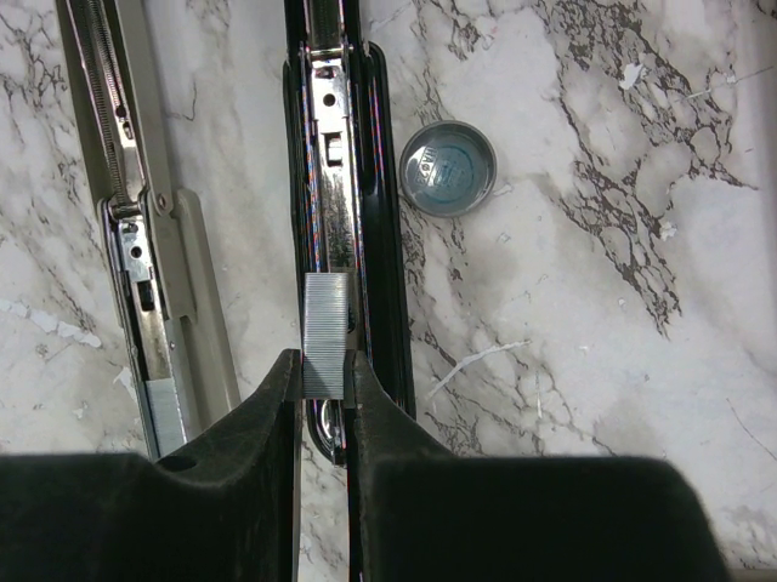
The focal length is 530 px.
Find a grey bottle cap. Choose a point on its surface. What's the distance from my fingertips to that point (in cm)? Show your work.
Where the fingertips would meet: at (329, 361), depth ≈ 14.9 cm
Grey bottle cap: at (446, 154), depth ≈ 17.7 cm
Forward = object depth - fingertip depth = 17.7 - 14.9 = 2.8 cm
Right of the fingertips ≈ 3.8 cm
Down from the fingertips ≈ -6.6 cm
Distance = √(forward² + right² + down²) = √(2.8² + 3.8² + (-6.6)²) = 8.1 cm
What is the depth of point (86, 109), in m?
0.179
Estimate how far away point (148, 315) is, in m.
0.186
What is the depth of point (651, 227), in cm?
18.6
